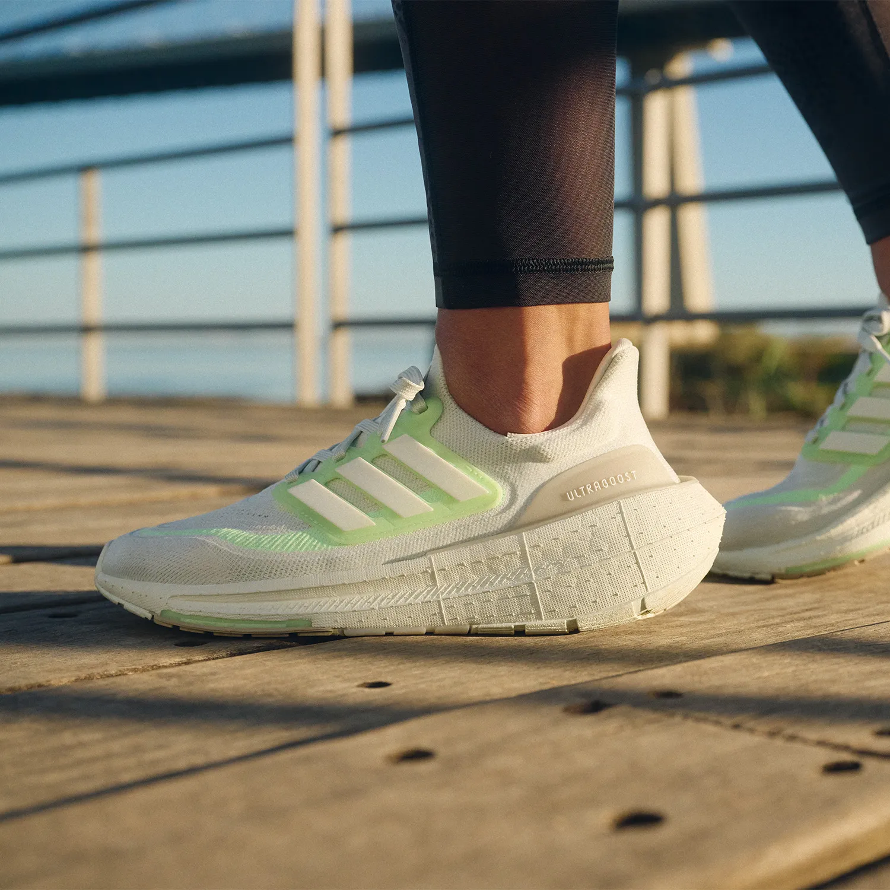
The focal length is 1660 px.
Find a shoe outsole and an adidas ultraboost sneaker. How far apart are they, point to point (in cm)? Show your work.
Shoe outsole: pixel (496, 581), depth ≈ 74.1 cm
Adidas ultraboost sneaker: pixel (439, 527), depth ≈ 75.0 cm
Difference across the image ≈ 3.5 cm
Depth difference = 75.0 − 74.1 = 0.9 cm
Total distance = √(difference across the image² + depth difference²) = √(3.5² + 0.9²) = 3.6 cm
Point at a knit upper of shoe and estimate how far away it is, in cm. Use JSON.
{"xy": [377, 531], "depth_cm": 75.5}
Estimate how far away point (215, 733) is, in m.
0.594
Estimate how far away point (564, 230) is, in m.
0.738
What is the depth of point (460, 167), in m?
0.731
